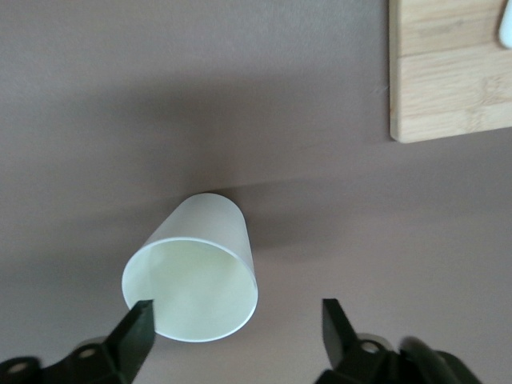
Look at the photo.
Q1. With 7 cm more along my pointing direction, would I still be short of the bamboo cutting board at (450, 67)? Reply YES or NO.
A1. NO

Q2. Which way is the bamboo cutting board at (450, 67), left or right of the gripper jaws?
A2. right

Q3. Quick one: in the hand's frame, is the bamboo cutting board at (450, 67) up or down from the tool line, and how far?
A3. 13.4 cm up

